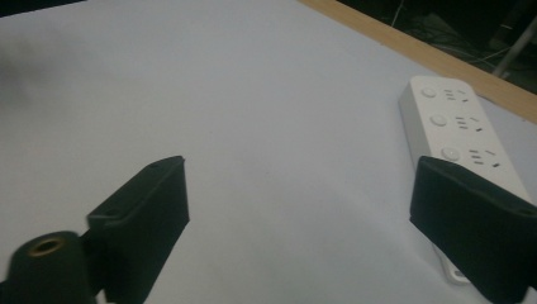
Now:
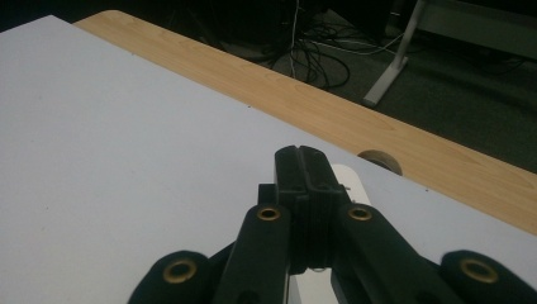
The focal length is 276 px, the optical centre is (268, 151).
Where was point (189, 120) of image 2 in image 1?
[335, 46]
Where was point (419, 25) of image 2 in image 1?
[533, 39]
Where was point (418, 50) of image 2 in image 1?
[523, 68]
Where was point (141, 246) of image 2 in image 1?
[307, 103]
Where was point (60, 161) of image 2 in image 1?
[249, 52]
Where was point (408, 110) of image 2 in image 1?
hidden
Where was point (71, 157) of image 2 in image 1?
[256, 51]
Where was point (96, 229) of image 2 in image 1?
[277, 90]
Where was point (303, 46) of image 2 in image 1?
hidden
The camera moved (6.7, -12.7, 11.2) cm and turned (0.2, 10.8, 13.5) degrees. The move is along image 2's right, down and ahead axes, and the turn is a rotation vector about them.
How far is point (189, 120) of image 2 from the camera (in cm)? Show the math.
Same point in image 1: (335, 46)
Lens distortion: small
Without the rotation = (335, 46) rotated by (-0.2, -10.8, -13.5) degrees = (257, 43)
Shift in y = 43 - 120 = -77 px
Pixels from centre = 43 - 151 = -108 px
Depth = (focal length * move down - pixels from centre * move ahead) / shift = (276 * (-12.7) - (-108) * 11.2) / (-77) = (-3505.2 - (-1209.6)) / (-77) = -2295.6 / (-77) = 29.8 cm
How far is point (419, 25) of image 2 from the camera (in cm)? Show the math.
Same point in image 1: (533, 39)
Lens distortion: small
Without the rotation = (533, 39) rotated by (-0.2, -10.8, -13.5) degrees = (420, 9)
Shift in y = 9 - 25 = -16 px
Pixels from centre = 9 - 151 = -142 px
Depth = (focal length * move down - pixels from centre * move ahead) / shift = (276 * (-12.7) - (-142) * 11.2) / (-16) = (-3505.2 - (-1590.4)) / (-16) = -1914.8 / (-16) = 119.7 cm
